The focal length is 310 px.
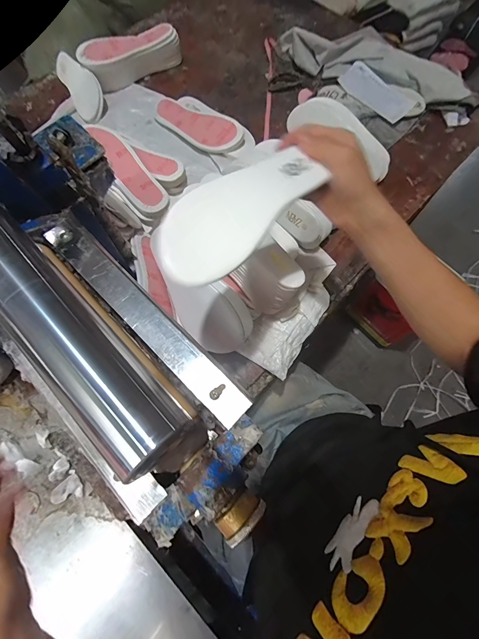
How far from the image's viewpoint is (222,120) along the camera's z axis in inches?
26.04

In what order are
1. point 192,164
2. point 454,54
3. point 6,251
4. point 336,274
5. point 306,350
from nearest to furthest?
point 6,251 < point 336,274 < point 192,164 < point 306,350 < point 454,54

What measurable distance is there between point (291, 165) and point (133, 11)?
6.023 ft

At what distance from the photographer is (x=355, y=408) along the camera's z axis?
0.595 m

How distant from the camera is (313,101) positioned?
64.6 centimetres

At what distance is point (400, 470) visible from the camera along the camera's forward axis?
266mm

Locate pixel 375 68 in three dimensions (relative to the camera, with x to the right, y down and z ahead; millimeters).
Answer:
(321, -593, 730)

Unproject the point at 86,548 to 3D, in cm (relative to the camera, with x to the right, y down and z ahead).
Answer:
(-22.8, 34.0, 45.8)

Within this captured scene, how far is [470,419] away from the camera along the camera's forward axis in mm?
277

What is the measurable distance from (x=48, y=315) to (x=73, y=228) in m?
0.144

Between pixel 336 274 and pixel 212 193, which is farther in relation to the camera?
pixel 336 274

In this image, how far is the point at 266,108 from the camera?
74.4cm

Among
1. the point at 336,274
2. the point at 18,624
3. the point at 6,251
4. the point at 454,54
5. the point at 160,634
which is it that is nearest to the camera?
the point at 6,251

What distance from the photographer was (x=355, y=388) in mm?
1308

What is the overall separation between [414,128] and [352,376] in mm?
917

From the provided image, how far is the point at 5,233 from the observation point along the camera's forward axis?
0.247 m

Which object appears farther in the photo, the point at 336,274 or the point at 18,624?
the point at 336,274

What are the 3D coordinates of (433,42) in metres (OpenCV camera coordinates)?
(1.262, -1.801, 2.006)

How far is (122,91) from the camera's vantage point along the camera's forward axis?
741 mm

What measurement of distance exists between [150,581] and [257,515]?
34.6 centimetres

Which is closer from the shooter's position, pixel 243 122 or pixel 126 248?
pixel 126 248

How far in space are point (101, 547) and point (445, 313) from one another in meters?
0.582

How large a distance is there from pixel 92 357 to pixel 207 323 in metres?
0.285
